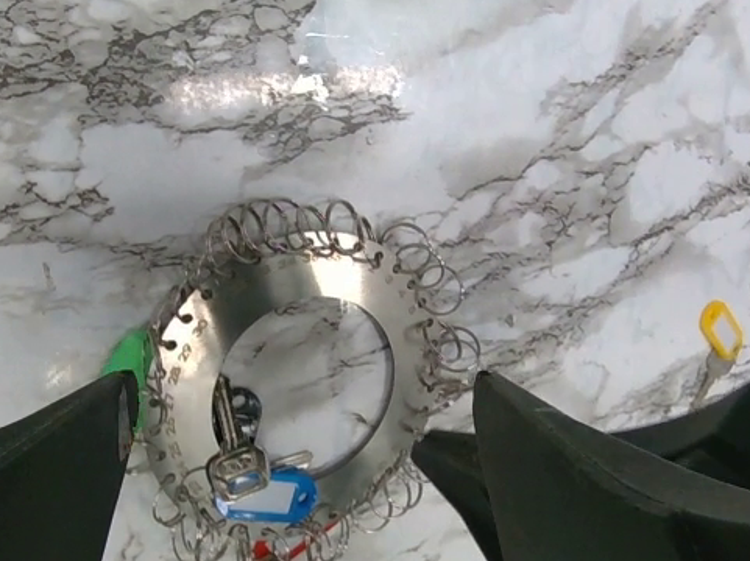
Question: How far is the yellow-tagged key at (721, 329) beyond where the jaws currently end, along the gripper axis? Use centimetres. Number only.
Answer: 15.6

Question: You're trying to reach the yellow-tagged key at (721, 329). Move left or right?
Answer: right

